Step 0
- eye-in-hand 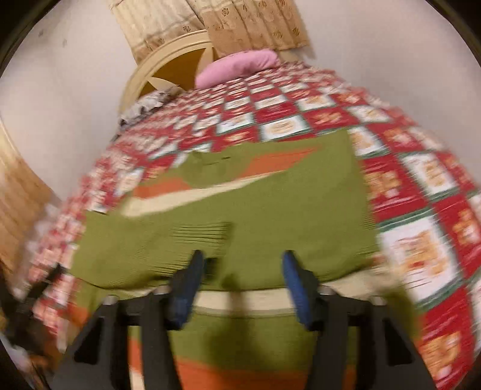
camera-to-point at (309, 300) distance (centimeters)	7.4
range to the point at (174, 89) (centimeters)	127.0
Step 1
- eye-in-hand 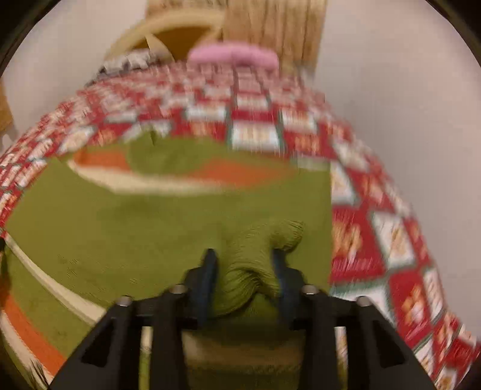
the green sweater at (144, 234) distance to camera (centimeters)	14.7
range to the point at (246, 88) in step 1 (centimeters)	46.8
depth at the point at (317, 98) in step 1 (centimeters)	57.2
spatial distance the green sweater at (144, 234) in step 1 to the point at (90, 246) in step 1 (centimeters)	6.1
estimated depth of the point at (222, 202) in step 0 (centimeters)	19.3
